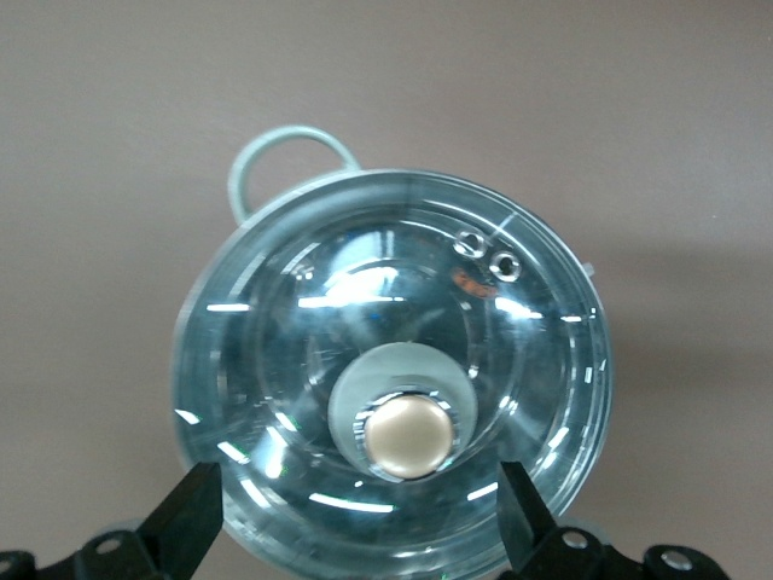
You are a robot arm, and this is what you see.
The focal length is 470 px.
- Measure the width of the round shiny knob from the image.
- 36 mm
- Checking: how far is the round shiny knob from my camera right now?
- 196 mm
